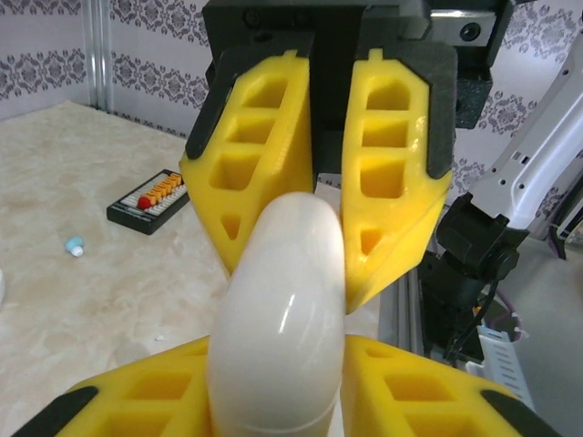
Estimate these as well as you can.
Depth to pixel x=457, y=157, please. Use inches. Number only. 27.5
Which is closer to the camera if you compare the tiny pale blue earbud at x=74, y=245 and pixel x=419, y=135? pixel x=419, y=135
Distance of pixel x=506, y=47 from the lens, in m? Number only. 0.597
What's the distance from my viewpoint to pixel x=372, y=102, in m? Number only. 0.096
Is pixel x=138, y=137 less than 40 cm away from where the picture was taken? no
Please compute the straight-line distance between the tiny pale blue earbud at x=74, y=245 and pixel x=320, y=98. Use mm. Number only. 387
